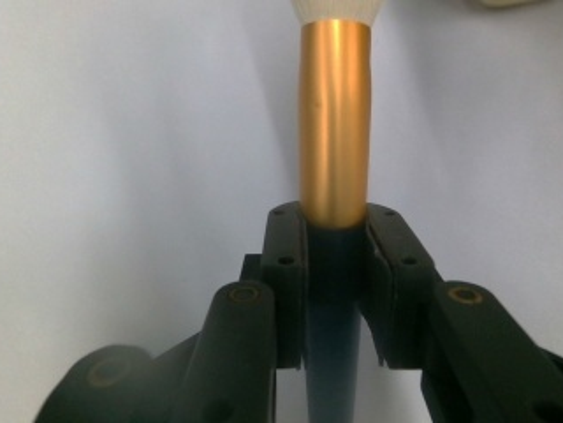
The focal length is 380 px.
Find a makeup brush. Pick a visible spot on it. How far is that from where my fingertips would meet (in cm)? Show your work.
Where the fingertips would meet: at (327, 233), depth ≈ 11.2 cm
Makeup brush: at (335, 20), depth ≈ 7.2 cm
Forward = object depth - fingertip depth = 7.2 - 11.2 = -4.0 cm
Right of the fingertips ≈ -0.2 cm
Down from the fingertips ≈ -4.3 cm
Total distance = √(forward² + right² + down²) = √((-4.0)² + (-0.2)² + (-4.3)²) = 5.9 cm
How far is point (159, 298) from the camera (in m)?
0.144
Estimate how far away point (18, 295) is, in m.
0.148
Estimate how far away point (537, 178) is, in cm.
13.8
